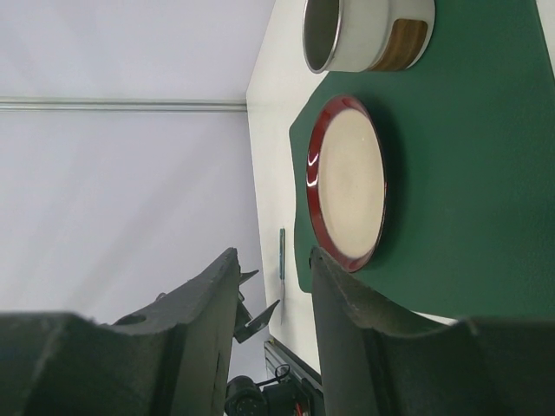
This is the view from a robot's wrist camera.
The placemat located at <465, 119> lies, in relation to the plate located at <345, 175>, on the right side of it in the image.
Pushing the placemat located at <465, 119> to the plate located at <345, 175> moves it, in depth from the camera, farther
